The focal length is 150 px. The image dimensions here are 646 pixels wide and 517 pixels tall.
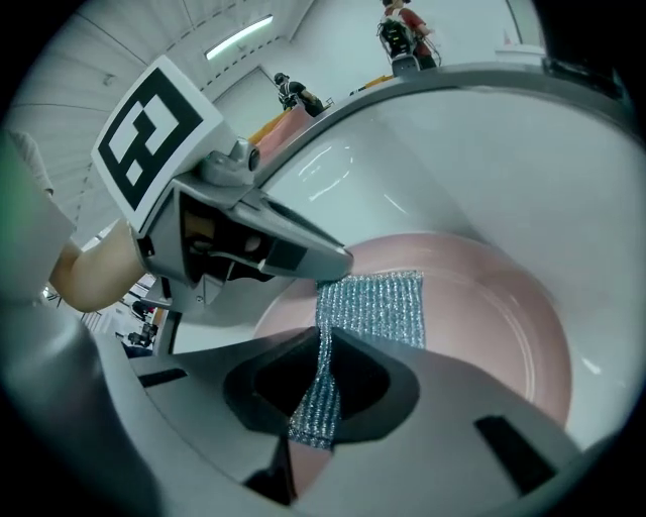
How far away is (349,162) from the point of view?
0.505 feet

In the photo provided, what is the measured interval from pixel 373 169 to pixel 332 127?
7.6 cm

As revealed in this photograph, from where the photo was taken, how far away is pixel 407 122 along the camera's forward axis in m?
0.103

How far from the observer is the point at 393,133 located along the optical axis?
0.120 meters

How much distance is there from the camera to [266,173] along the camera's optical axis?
0.543 ft

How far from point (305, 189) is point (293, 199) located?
19 mm

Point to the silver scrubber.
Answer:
[373, 304]

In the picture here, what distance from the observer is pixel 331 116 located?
0.141m

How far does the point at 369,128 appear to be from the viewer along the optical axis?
0.441 feet

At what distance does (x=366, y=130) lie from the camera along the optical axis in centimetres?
13.7

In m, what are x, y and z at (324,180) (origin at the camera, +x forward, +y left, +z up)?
(0.165, -0.001, 0.087)

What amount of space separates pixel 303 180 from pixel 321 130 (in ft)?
0.216

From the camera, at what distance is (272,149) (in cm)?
90.7

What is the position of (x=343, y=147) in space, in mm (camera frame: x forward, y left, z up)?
(154, -24, 125)
